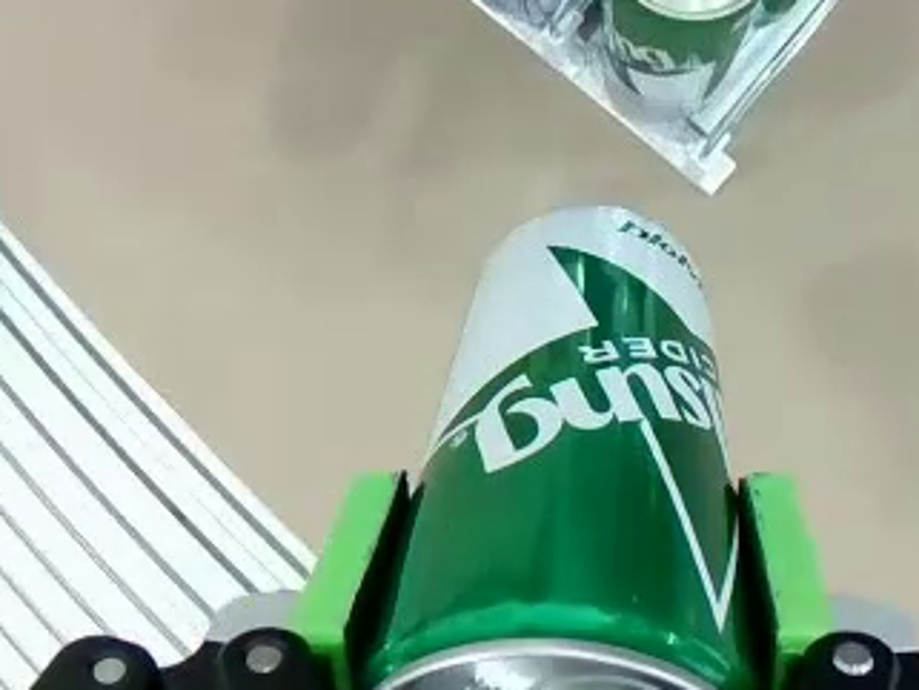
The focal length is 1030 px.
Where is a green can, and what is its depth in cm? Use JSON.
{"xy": [562, 668], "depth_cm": 9.4}
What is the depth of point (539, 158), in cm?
43.1
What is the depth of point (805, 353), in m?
0.42
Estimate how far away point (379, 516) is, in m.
0.13
